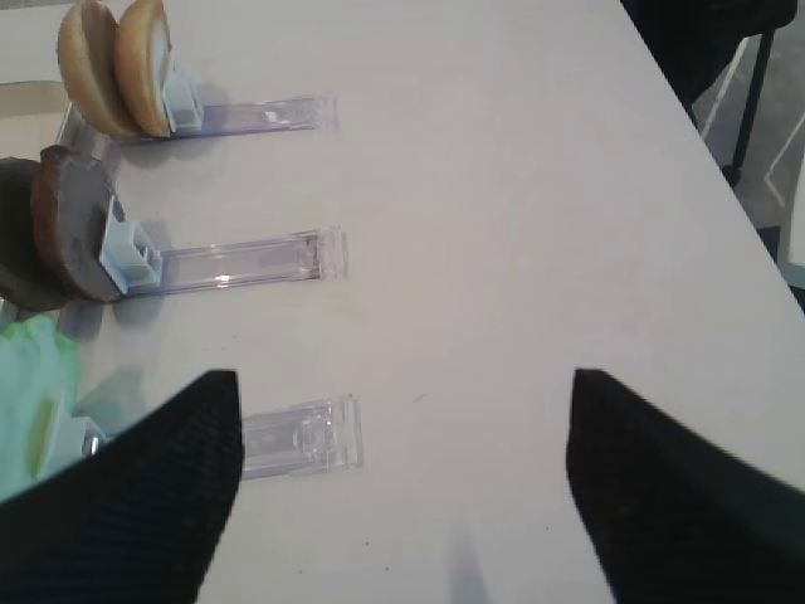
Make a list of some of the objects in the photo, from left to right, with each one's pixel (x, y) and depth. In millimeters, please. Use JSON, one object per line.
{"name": "brown burger patty", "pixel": [25, 281], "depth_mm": 330}
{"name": "white plastic block", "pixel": [68, 439], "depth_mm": 289}
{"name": "brown burger patty", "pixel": [72, 191], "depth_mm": 333}
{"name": "white plastic block", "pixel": [127, 253], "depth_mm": 364}
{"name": "white plastic block", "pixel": [184, 111], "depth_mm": 459}
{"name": "clear plastic tray", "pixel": [305, 112], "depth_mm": 494}
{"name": "clear plastic tray", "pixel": [311, 254], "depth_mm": 405}
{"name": "clear plastic tray", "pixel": [318, 436], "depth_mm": 330}

